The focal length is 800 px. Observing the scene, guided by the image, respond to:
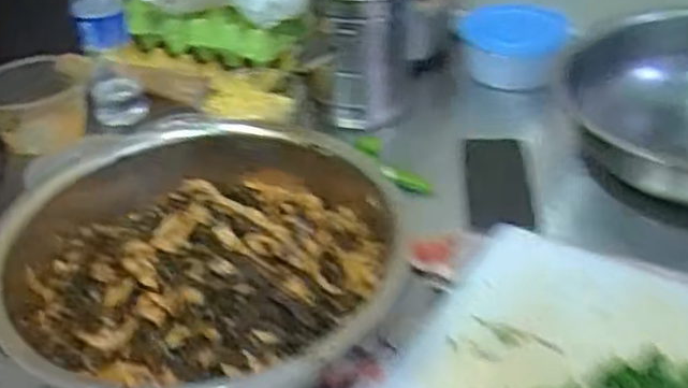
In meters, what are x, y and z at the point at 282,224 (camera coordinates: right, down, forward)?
(-0.057, 0.027, 0.748)

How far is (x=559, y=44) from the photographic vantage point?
40.75 inches

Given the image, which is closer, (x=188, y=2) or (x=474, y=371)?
(x=474, y=371)

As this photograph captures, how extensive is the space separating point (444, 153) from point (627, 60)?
0.851ft

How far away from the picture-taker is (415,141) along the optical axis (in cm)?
106.4

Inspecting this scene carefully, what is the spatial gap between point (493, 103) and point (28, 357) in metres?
0.74

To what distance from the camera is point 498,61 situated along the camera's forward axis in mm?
1113

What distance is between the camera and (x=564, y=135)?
106.8 cm

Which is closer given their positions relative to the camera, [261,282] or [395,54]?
[261,282]

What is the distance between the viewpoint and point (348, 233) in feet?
2.55

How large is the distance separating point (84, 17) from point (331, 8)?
325mm

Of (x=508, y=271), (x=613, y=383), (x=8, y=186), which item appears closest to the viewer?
(x=613, y=383)

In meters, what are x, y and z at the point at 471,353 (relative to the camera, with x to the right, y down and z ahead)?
(0.111, 0.137, 0.699)

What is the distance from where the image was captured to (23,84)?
1201 millimetres

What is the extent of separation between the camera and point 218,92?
1129 millimetres

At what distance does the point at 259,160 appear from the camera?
87.4 cm

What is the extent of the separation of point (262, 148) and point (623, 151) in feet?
1.29

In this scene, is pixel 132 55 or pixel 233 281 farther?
pixel 132 55

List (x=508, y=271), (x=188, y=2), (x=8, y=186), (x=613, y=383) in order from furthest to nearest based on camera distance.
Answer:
(x=188, y=2), (x=8, y=186), (x=508, y=271), (x=613, y=383)

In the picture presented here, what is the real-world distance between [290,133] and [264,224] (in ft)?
0.51

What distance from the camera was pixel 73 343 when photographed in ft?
2.29

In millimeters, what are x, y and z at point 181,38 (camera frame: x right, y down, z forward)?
(-244, -235, 1187)

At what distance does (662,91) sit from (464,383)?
1.752 feet
